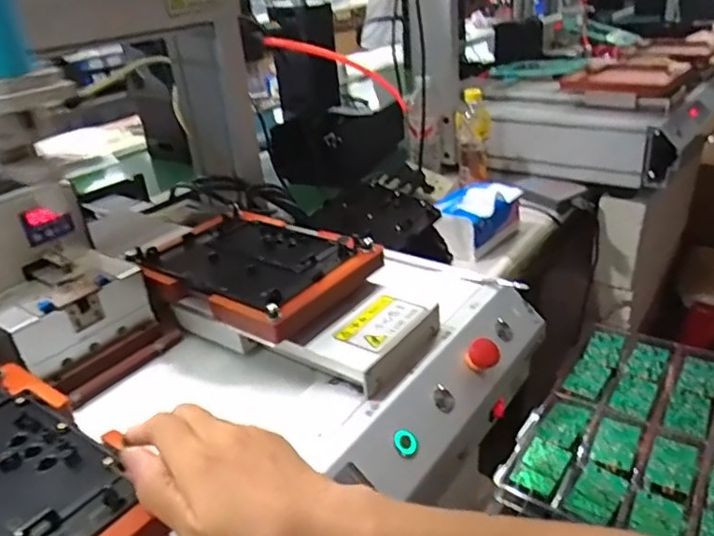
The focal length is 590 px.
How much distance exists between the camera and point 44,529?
0.324 meters

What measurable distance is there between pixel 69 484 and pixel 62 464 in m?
0.017

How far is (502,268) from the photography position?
947 millimetres

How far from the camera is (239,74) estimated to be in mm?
766

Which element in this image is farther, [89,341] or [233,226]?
[233,226]

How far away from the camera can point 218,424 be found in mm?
344

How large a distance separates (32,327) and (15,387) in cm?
6.6

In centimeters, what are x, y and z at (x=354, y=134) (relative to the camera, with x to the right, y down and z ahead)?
(-0.6, -34.4, 152.9)

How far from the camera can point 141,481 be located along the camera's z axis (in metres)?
0.323

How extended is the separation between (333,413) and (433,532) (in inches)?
7.29

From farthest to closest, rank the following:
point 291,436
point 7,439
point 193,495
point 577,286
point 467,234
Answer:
point 577,286 > point 467,234 > point 291,436 > point 7,439 > point 193,495

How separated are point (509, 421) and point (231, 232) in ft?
2.982

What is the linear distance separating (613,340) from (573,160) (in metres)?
0.348

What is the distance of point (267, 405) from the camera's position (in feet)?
1.682

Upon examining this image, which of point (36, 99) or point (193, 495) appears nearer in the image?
point (193, 495)

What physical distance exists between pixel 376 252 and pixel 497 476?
47.6cm

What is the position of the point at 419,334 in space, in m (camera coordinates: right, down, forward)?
(0.058, 0.061, 0.540)

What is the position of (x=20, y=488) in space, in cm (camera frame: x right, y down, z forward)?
(-19.9, 13.0, 35.6)

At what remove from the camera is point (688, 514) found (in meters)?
0.793

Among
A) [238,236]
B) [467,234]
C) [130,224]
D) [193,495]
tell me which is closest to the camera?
[193,495]

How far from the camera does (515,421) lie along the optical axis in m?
1.320

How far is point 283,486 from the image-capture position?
0.311 m

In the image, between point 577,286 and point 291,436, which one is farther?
point 577,286
